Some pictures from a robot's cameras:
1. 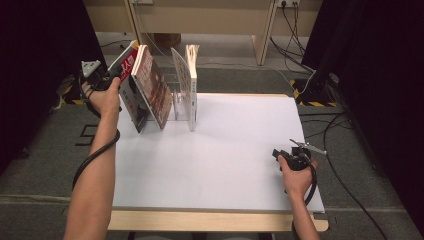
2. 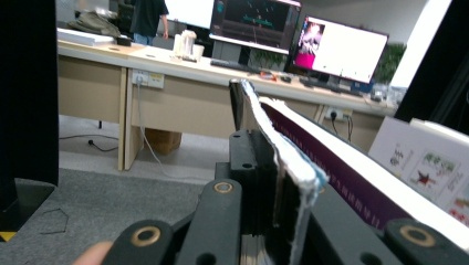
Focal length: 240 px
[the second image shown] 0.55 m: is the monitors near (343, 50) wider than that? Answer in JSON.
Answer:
{"answer": false}
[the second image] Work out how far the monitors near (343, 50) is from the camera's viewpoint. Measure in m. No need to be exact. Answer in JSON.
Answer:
{"answer_m": 1.7}
